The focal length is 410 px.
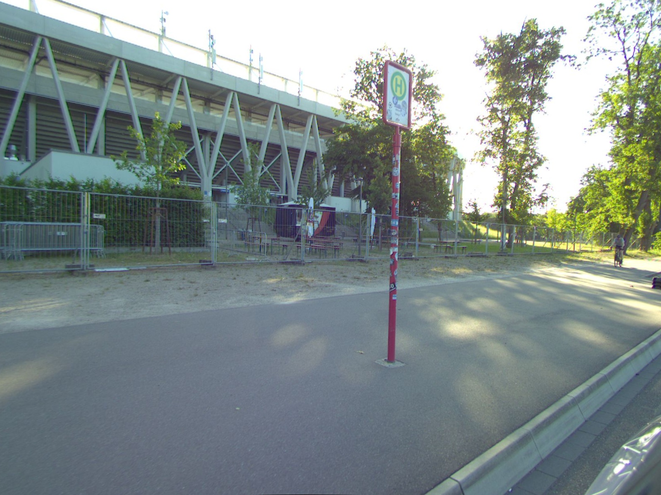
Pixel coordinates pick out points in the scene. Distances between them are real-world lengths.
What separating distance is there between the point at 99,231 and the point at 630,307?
15.0 m

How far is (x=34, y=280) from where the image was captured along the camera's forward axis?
842 centimetres

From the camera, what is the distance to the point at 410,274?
42.4 ft

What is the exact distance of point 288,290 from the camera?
28.6 ft

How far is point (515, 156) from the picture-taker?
39101 mm

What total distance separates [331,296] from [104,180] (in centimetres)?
1119

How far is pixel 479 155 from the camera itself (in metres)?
33.3

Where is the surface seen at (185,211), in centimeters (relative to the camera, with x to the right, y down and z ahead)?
(-640, -152, 1770)

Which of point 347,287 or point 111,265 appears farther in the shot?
point 111,265

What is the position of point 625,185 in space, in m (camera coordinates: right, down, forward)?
(25.95, -5.27, 37.79)

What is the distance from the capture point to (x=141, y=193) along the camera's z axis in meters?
16.4

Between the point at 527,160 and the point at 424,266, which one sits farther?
the point at 527,160

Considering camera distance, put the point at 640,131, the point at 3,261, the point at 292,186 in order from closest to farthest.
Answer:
1. the point at 3,261
2. the point at 640,131
3. the point at 292,186

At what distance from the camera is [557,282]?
1264 centimetres

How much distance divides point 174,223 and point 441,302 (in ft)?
42.9

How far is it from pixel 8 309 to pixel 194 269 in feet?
18.9

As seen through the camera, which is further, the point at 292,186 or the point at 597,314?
the point at 292,186

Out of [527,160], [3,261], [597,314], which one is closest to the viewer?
[597,314]

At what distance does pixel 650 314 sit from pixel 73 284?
1125 centimetres

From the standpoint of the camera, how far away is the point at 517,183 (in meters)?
40.6

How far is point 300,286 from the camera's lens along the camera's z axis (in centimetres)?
921

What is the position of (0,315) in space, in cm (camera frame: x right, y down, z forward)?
(-449, 89, 534)

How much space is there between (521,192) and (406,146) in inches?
1362
